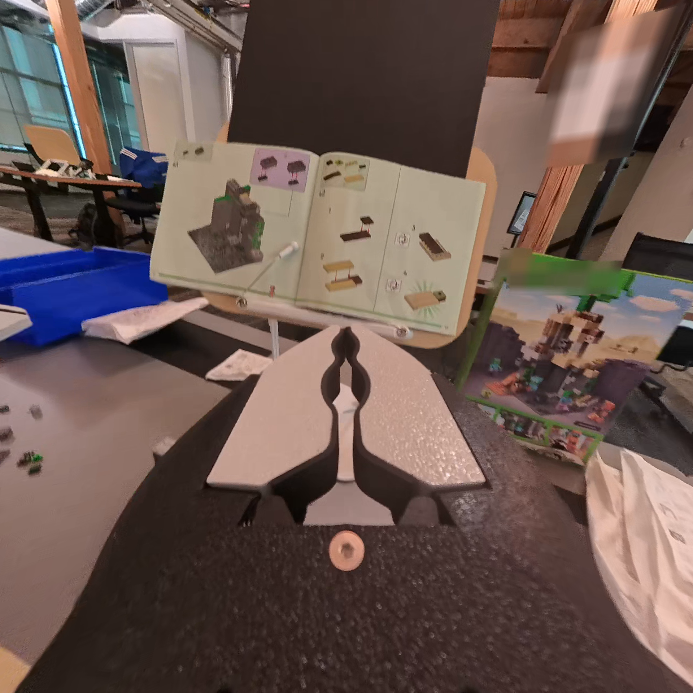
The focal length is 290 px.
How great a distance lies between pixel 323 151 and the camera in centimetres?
33.6

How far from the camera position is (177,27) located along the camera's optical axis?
372.6 centimetres

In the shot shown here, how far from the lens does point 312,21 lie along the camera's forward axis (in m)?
0.334

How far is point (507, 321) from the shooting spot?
38.3 centimetres

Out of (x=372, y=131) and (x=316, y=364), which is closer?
(x=316, y=364)

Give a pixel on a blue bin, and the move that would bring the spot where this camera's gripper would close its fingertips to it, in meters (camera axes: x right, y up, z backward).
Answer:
(75,284), offset (-0.464, 0.098, -0.355)

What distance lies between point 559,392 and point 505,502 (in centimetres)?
42.0

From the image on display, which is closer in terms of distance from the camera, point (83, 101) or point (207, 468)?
point (207, 468)

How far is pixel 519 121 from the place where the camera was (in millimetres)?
4885

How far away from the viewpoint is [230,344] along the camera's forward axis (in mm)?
588

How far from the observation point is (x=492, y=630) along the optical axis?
0.135ft

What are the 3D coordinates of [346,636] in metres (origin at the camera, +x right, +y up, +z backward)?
(0.000, -0.040, -0.041)

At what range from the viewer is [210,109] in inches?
171.06

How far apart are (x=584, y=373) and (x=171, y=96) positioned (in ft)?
20.045

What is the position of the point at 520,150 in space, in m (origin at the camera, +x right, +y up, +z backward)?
(2.987, 3.365, -4.997)

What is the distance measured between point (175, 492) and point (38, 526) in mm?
347

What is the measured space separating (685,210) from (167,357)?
5.356m
